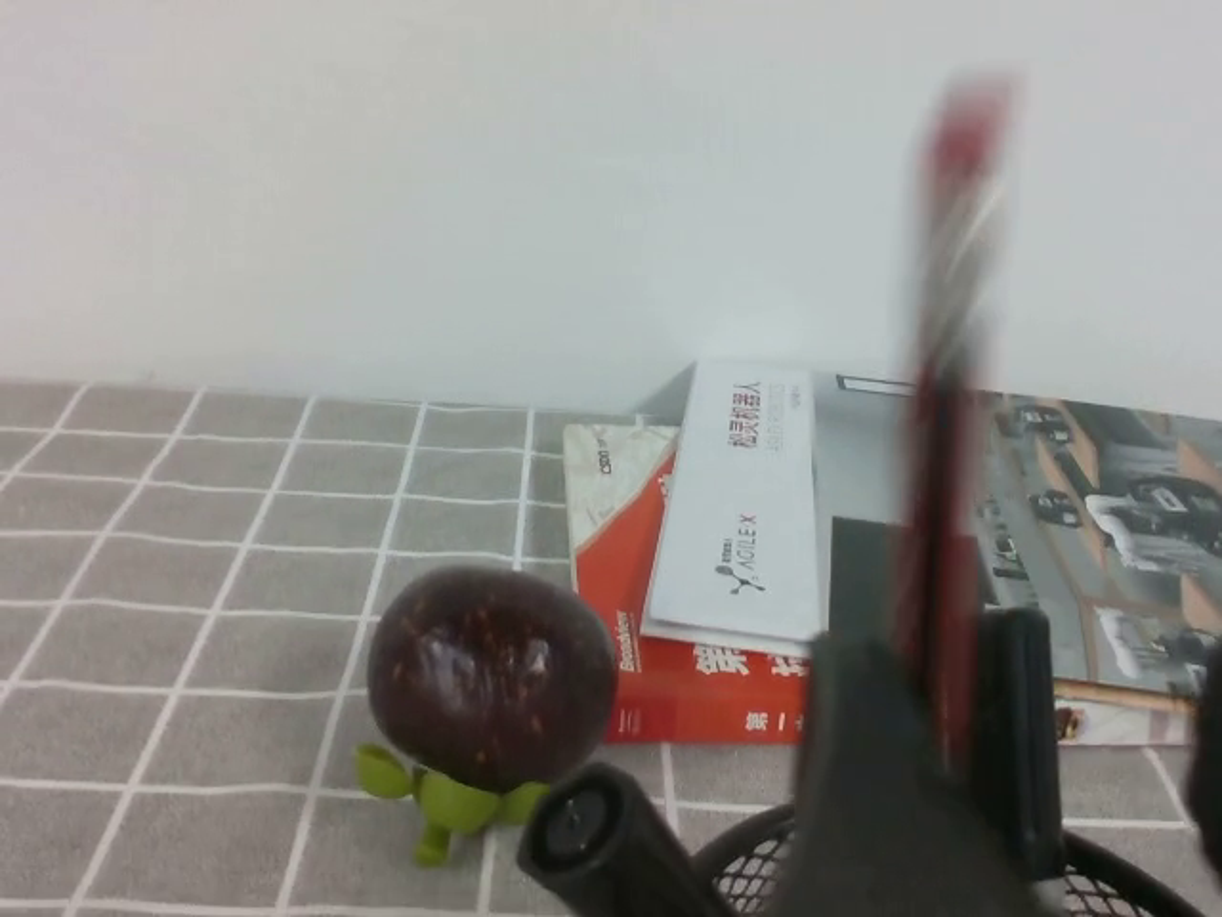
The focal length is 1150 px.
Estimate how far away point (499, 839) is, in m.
0.315
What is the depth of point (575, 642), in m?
0.314
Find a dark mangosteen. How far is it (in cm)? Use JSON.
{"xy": [491, 673], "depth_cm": 30.0}
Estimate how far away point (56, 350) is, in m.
0.530
